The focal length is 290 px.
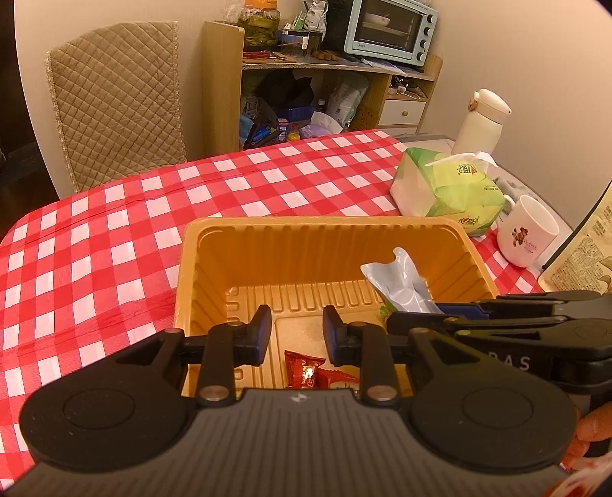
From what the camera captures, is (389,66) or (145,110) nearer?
(145,110)

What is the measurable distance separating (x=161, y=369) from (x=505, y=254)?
440mm

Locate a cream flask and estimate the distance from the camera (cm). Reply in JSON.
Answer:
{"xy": [482, 122], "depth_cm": 35.2}

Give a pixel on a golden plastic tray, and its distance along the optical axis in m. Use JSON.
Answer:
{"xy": [306, 223], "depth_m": 0.242}

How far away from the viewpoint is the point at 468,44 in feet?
2.598

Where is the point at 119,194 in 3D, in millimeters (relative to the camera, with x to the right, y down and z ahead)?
(-238, -62, 323)

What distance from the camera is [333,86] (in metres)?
1.144

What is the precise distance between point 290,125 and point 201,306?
0.953 metres

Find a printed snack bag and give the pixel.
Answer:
(581,260)

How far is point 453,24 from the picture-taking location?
0.796m

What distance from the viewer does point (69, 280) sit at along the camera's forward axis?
0.231 meters

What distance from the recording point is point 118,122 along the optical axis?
71.4 cm

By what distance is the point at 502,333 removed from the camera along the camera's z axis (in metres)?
0.098

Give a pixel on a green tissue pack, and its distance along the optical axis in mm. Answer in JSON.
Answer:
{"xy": [451, 187], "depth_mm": 303}

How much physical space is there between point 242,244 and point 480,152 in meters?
0.313

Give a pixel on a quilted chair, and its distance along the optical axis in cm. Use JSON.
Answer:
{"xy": [119, 99], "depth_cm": 66.9}

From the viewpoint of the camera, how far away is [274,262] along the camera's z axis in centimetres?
25.5

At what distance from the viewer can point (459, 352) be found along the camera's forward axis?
0.075 m

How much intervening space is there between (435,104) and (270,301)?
124.8cm

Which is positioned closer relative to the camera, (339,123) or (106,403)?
(106,403)

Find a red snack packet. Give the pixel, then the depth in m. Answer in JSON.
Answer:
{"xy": [306, 369], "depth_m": 0.202}

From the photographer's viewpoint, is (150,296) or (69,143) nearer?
(150,296)

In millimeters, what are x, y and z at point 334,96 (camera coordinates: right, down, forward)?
(156, -621, 1106)
